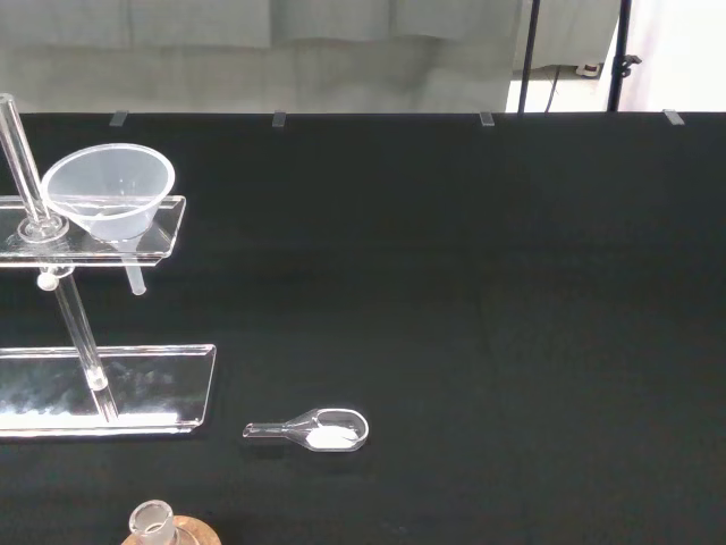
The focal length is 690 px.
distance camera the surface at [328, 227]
Roughly 82.9cm.
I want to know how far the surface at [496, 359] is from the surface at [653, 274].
About 23.5cm apart.
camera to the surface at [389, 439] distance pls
Its depth is about 59.9cm.
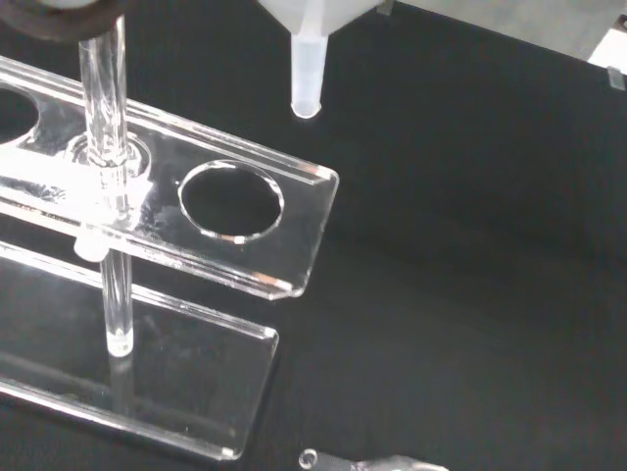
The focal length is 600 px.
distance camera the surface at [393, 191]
Roughly 56.6cm.
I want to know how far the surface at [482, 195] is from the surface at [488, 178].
About 2.9cm apart.
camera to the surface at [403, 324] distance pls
Its depth is about 47.7cm.
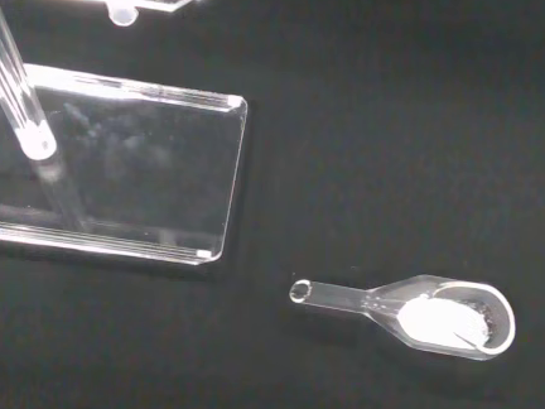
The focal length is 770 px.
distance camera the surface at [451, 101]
Roughly 42.8cm.
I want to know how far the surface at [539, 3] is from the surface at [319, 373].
About 26.5cm apart.
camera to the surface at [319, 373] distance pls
Its depth is about 36.0cm.
